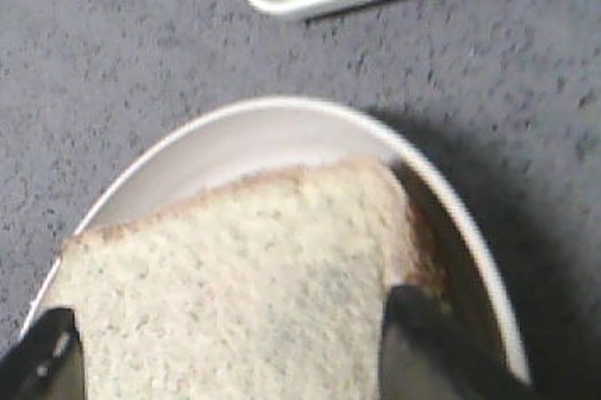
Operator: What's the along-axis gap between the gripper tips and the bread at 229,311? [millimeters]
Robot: 75
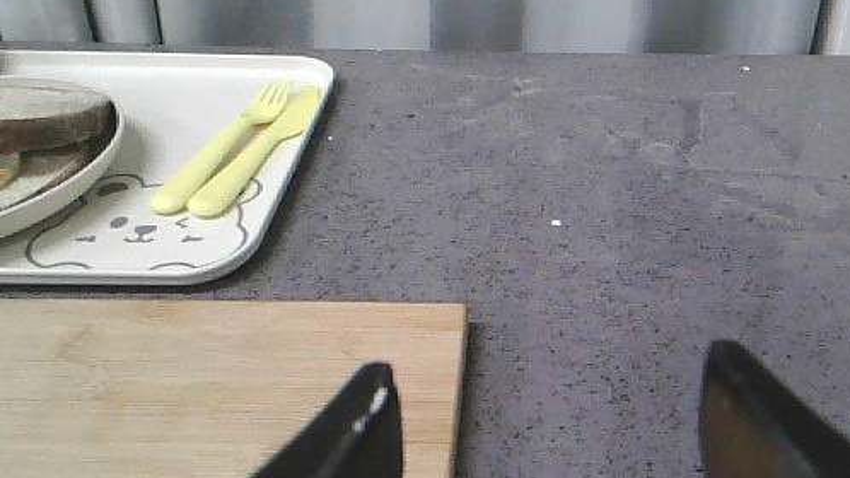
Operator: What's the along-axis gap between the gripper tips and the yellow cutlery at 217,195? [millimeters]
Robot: 355
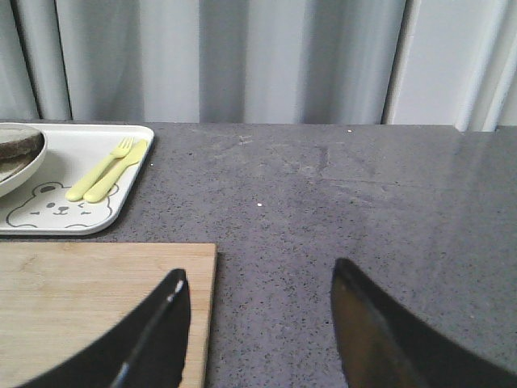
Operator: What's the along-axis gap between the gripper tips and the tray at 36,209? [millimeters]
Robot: 324
